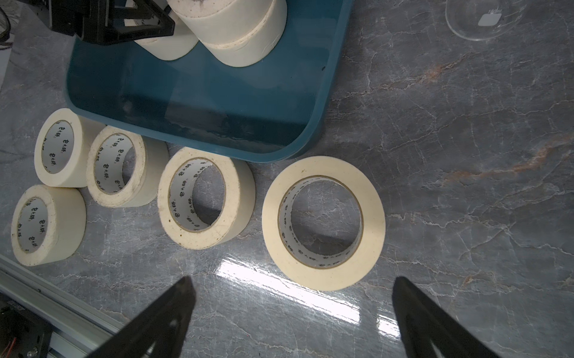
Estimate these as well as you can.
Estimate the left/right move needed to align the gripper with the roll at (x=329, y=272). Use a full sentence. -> The horizontal offset in the image from the tool tip to the roll at (x=329, y=272) is 3.4 cm to the right.
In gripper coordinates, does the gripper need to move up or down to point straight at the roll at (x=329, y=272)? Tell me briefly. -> It's down.
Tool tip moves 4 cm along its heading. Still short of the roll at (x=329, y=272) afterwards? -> Yes
